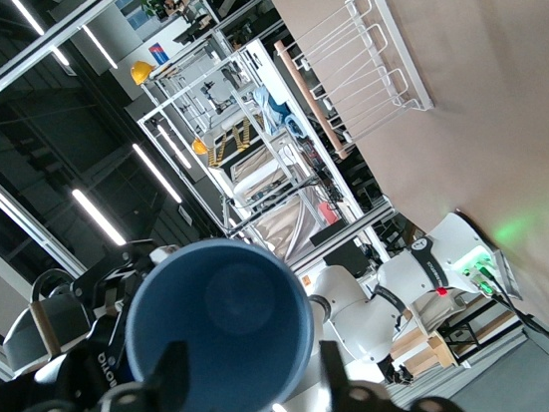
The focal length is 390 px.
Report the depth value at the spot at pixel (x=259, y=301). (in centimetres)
22.2 centimeters.

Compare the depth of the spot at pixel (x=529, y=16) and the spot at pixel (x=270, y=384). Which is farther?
The spot at pixel (x=529, y=16).

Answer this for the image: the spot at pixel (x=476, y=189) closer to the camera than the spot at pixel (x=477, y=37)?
No.

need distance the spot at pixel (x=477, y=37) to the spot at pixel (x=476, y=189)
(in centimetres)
35.7 centimeters.

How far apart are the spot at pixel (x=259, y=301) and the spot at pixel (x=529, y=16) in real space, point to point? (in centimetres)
40.8 centimeters.

